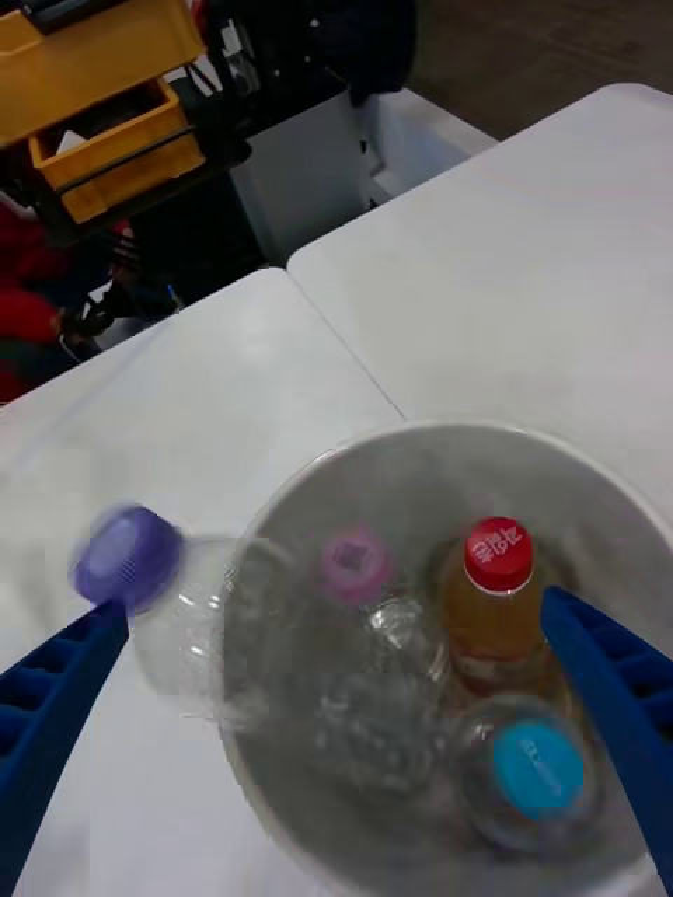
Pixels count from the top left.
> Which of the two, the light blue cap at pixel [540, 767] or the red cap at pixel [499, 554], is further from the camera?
the red cap
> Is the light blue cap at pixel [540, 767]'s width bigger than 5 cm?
no
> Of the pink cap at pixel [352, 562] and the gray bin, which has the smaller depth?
the pink cap
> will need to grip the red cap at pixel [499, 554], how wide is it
3.0 cm
